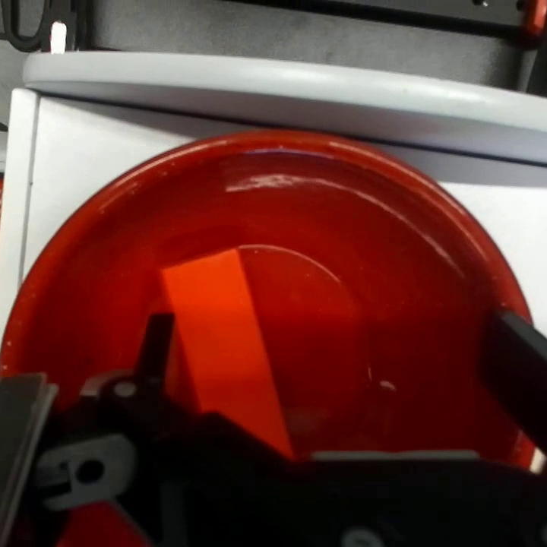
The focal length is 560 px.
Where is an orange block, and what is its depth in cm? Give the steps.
Pixel: (231, 343)
Opposite edges: (186, 371), (266, 349)
Size in the image = sqrt((266 - 186)^2 + (371 - 349)^2) = 83 px
Actual size: about 2.9 cm
Depth = focal length * actual size / size in the image = 560 * 2.9 / 83 = 19.6 cm
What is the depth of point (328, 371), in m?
0.208
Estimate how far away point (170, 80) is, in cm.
16.5
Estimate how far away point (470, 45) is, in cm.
33.1
